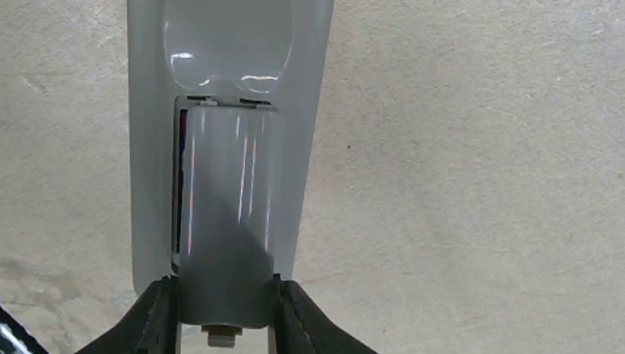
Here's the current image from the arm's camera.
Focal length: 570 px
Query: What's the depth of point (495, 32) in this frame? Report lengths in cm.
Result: ~16.0 centimeters
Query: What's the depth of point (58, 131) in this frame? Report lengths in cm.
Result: ~15.9 centimeters
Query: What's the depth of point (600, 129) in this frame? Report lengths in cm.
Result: ~18.0 centimeters
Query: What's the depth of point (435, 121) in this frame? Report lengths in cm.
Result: ~17.2 centimeters
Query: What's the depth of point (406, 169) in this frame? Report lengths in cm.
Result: ~17.9 centimeters
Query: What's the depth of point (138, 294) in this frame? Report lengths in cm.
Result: ~18.9 centimeters
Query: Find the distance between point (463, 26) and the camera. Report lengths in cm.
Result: ~15.8 centimeters
